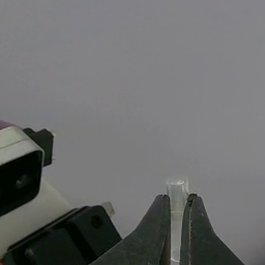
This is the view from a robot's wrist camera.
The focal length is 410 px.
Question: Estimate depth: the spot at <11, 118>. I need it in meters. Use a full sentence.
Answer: From where the picture was taken, the spot at <11, 118> is about 0.603 meters away.

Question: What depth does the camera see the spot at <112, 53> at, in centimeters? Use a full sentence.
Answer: The spot at <112, 53> is at a depth of 59.6 centimeters.

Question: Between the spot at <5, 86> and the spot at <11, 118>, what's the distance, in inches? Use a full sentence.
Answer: The estimated distance from the spot at <11, 118> to the spot at <5, 86> is 1.8 inches.

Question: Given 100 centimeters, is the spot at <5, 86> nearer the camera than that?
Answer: yep

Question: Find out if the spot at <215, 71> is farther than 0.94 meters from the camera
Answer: nope

